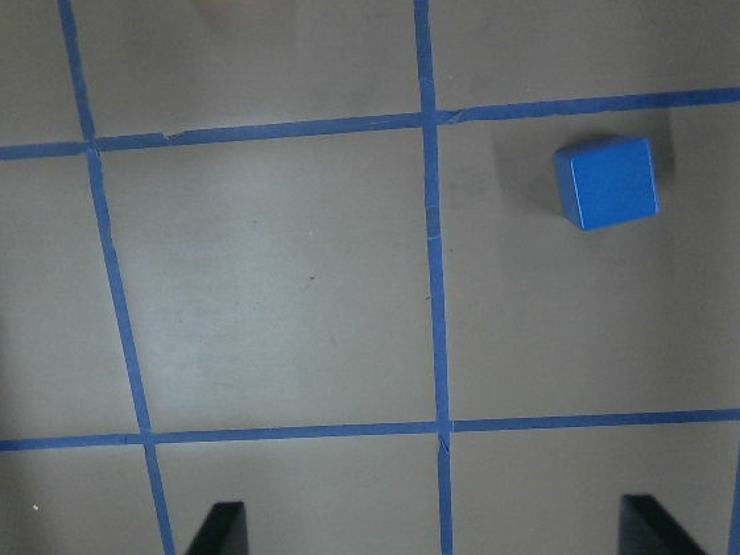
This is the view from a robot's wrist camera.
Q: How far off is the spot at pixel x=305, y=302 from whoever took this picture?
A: 18.6 inches
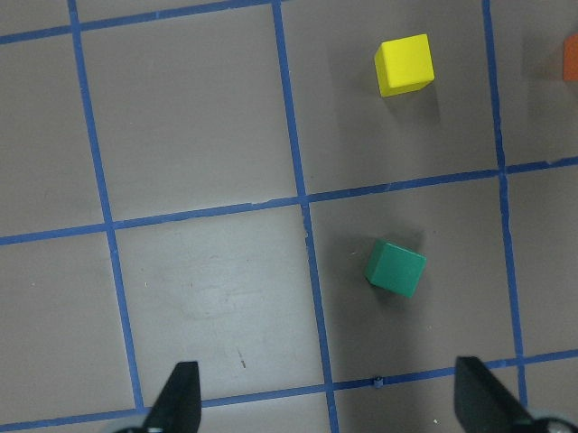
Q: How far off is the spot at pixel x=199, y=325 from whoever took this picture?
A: 20.8 inches
